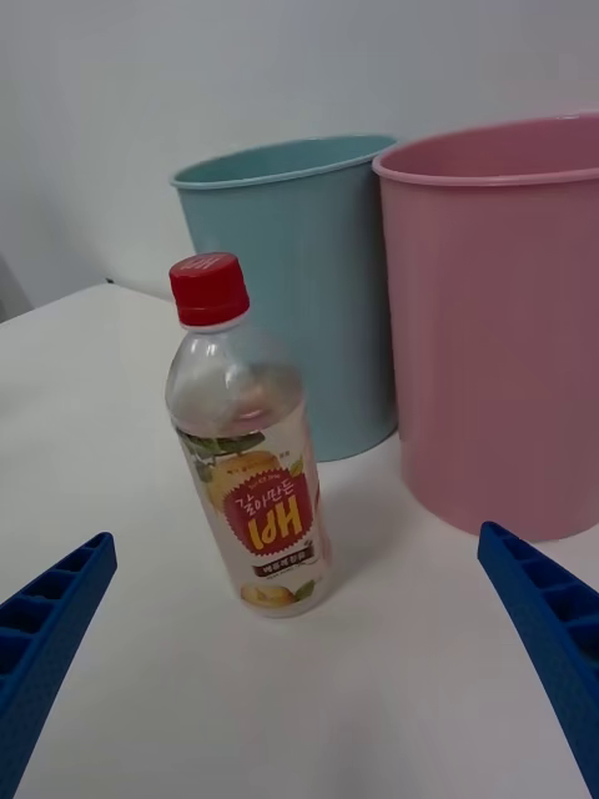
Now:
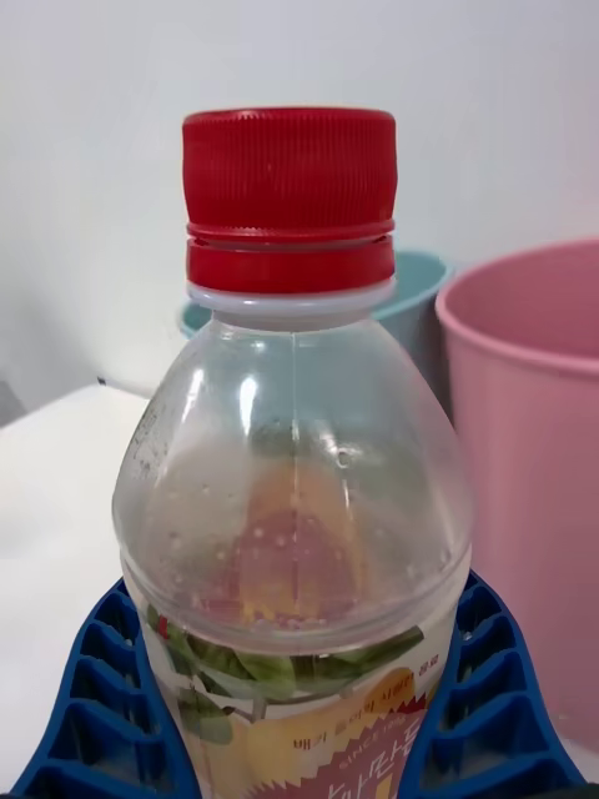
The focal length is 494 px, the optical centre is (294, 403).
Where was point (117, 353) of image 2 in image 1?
[124, 253]
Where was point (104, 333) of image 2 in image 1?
[112, 233]
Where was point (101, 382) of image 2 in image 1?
[109, 282]
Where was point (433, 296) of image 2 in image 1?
[371, 159]
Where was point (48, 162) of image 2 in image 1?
[59, 55]
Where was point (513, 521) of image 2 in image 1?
[415, 338]
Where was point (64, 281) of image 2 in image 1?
[75, 180]
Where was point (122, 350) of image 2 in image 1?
[129, 249]
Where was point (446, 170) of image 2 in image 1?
[409, 61]
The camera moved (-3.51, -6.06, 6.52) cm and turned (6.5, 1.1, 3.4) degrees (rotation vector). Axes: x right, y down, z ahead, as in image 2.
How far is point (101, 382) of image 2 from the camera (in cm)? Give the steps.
Match in image 1: (109, 282)
Lens distortion: small
Corrected for the turn = (109, 282) rotated by (-6.5, -1.1, -3.4) degrees = (97, 351)
Parallax in y = 351 - 382 = -31 px
Pixels from centre = 351 - 403 = -52 px
Depth = (focal length * move down - pixels from centre * move ahead) / parallax = (494 * (-6.06) - (-52) * 6.52) / (-31) = (-2993.64 - (-339.04)) / (-31) = -2654.6 / (-31) = 85.6 cm
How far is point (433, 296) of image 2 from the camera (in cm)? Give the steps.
Match in image 1: (371, 159)
Lens distortion: small
Corrected for the turn = (371, 159) rotated by (-6.5, -1.1, -3.4) degrees = (346, 222)
Parallax in x = 346 - 433 = -87 px
Pixels from centre = 346 - 294 = 52 px
Depth = (focal length * move right - pixels from centre * move ahead) / parallax = (494 * (-3.51) - 52 * 6.52) / (-87) = (-1733.94 - 339.04) / (-87) = -2072.98 / (-87) = 23.8 cm
